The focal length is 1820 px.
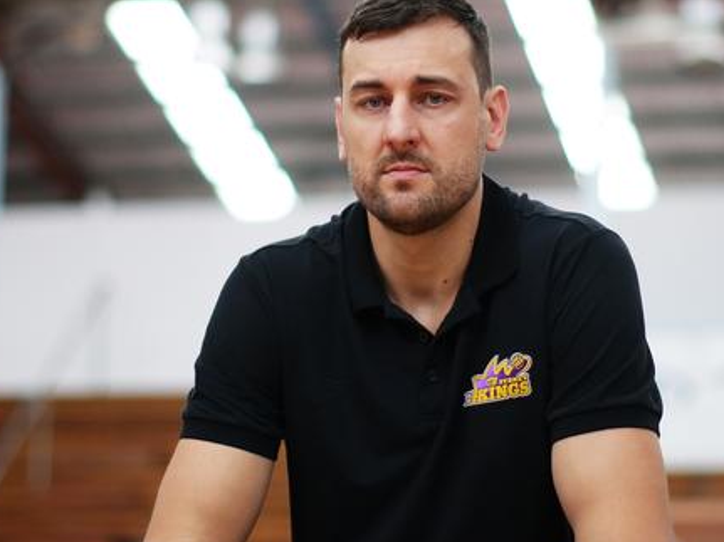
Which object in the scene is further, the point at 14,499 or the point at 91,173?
the point at 91,173

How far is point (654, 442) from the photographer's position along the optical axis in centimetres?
202

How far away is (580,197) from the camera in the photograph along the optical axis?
1280cm

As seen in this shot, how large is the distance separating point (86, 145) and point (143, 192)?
1.04 meters

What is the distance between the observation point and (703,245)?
1266cm

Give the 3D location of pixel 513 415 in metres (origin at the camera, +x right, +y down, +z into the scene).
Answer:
(0.17, 0.16, 2.06)

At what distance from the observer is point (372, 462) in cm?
208

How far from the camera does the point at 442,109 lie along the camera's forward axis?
6.74 feet

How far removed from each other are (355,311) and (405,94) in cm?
27

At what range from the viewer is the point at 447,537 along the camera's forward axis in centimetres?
202

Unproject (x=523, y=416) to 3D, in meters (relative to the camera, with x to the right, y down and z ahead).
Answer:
(0.18, 0.17, 2.06)

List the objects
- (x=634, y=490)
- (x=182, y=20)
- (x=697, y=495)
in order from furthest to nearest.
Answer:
(x=182, y=20) → (x=697, y=495) → (x=634, y=490)

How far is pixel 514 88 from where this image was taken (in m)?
17.3

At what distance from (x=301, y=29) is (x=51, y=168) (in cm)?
373

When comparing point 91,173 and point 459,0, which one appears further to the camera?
point 91,173

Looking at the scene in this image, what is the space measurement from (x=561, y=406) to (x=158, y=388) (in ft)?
38.4

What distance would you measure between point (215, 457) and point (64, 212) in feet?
40.3

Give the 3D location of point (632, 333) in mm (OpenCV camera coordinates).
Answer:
(313, 72, 2101)

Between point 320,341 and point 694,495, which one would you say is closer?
point 320,341

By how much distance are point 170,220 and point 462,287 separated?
11768 millimetres

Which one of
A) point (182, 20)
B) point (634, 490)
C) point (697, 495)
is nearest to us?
point (634, 490)

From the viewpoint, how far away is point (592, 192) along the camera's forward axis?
12009 millimetres

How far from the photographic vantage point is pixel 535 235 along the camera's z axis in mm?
2188
